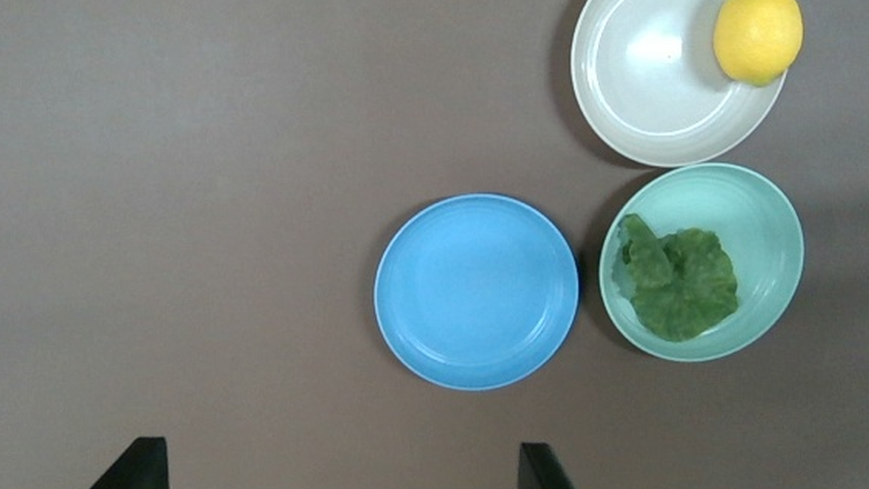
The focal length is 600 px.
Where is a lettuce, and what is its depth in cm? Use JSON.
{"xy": [682, 274], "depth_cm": 58.3}
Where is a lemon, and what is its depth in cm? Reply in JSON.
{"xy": [757, 36], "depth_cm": 49.2}
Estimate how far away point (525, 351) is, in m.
0.600
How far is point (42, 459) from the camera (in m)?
0.636
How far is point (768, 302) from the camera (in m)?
0.584
